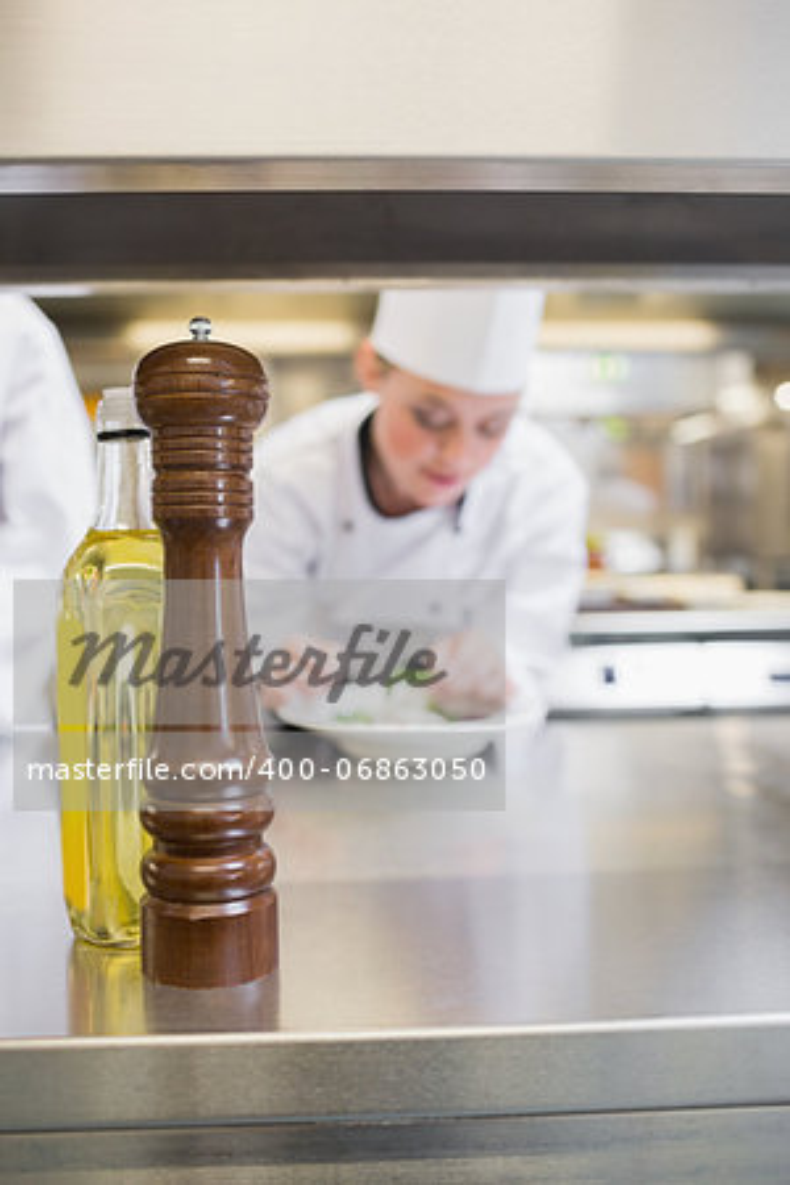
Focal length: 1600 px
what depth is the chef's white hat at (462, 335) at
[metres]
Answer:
I'd estimate 1.84 metres.
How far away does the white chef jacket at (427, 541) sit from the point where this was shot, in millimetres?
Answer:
The camera is 2177 millimetres from the white chef jacket at (427, 541).
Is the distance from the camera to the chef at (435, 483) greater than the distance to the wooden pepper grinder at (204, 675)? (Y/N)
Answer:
Y
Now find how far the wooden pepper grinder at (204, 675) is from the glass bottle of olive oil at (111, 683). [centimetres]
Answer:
roughly 7 centimetres
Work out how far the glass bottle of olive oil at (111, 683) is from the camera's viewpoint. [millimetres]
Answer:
Somewhere near 909 millimetres.
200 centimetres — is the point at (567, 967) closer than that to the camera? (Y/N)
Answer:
Y
